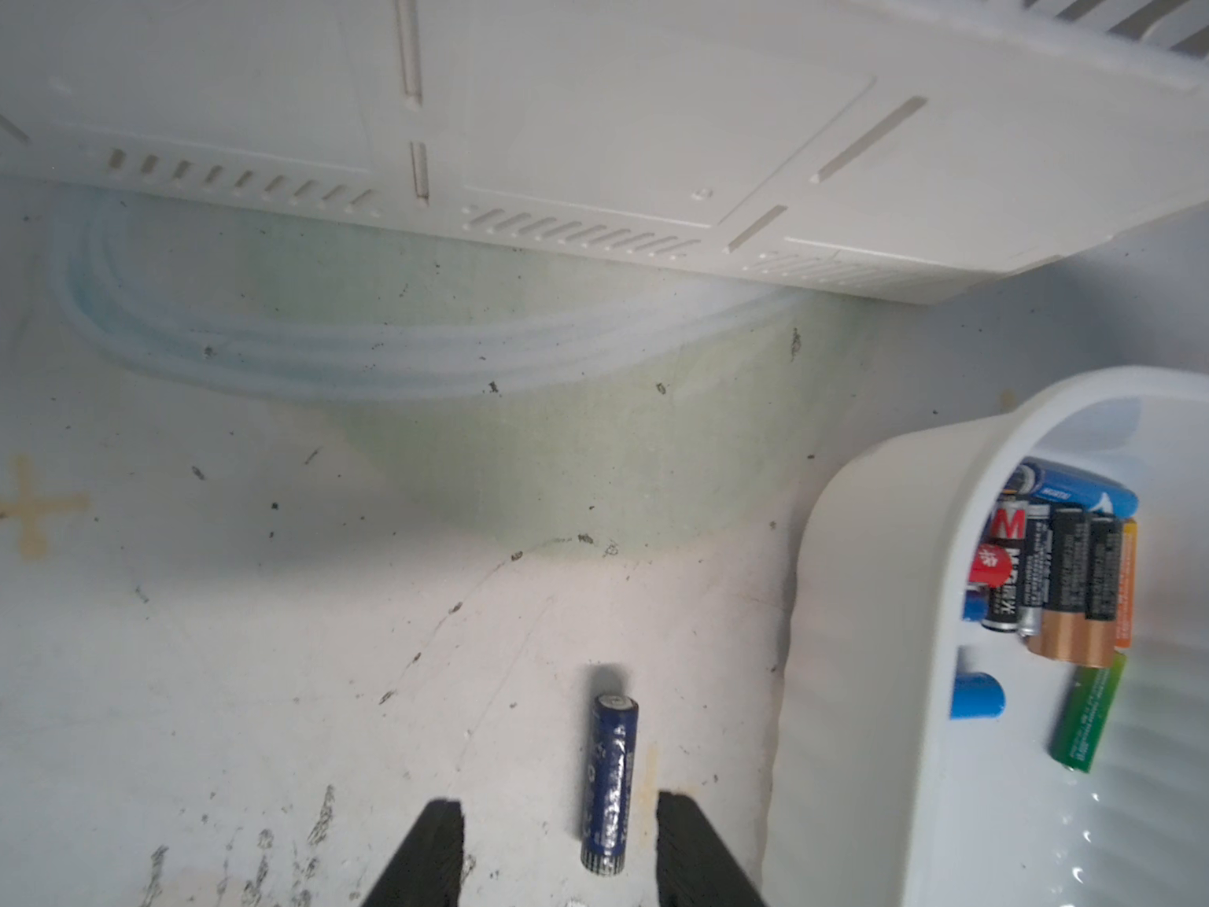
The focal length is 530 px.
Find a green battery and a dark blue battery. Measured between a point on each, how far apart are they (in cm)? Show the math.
Green battery: at (1075, 739), depth ≈ 18.9 cm
Dark blue battery: at (613, 709), depth ≈ 15.3 cm
Gap across the image ≈ 17.1 cm
Depth gap = 18.9 − 15.3 = 3.6 cm
Straight-line distance = √(gap across the image² + depth gap²) = √(17.1² + 3.6²) = 17.5 cm
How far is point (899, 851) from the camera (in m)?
0.110
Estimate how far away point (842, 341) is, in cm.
16.9
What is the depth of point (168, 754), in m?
0.141
